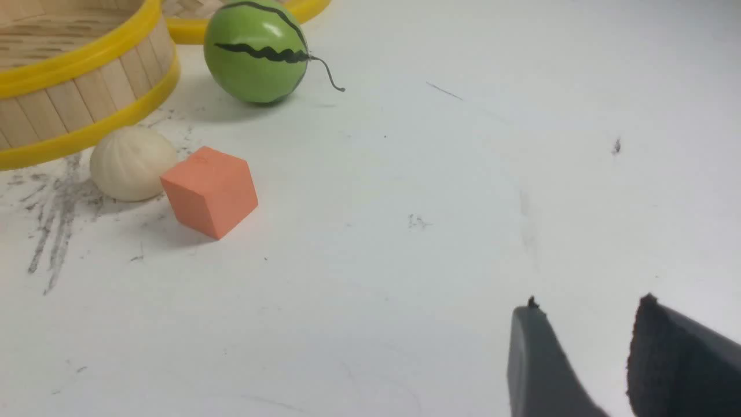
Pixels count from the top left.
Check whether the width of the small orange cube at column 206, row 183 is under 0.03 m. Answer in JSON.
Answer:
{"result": false}
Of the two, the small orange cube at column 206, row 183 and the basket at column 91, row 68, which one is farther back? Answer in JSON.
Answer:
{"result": "basket"}
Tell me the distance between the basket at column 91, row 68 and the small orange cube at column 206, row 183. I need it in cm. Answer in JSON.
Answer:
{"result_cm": 14.6}
